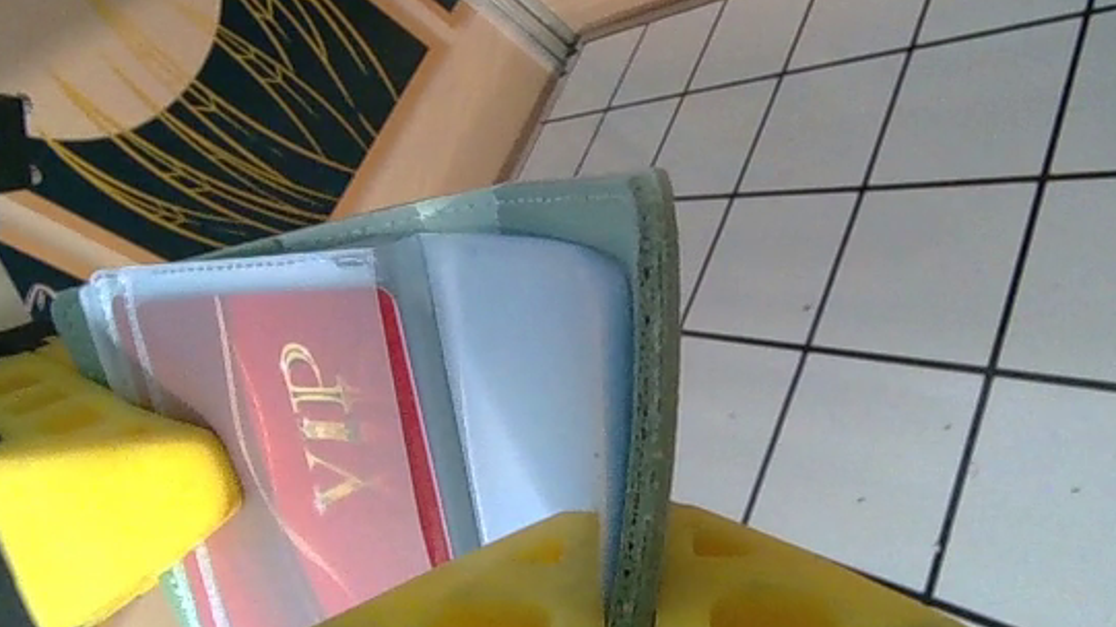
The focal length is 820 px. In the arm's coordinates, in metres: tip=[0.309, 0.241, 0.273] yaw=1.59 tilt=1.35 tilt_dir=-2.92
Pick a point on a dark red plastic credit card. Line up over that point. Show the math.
Dark red plastic credit card: at (320, 432)
Where the gripper would land: below the image
Error right in the image ~ -0.047 m
Error up in the image ~ 0.030 m
Image right, in the arm's axes = (cos(yaw), sin(yaw)) = (cos(1.59), sin(1.59)) = (-0.019, 1.000)
Image up, in the arm's axes = (-sin(yaw), cos(yaw)) = (-1.000, -0.019)
Move = error right * image right + error up * image up = -0.047 * (-0.019, 1.000) + 0.030 * (-1.000, -0.019) = (-0.029, -0.048) m
Target = tip + move = (0.309, 0.241) + (-0.029, -0.048) = (0.280, 0.193) m
Length of the move = sqrt((-0.029)**2 + (-0.048)**2) = 0.056 m
Lined up before moving (within 0.02 m)? 0.056 >= 0.02, so no
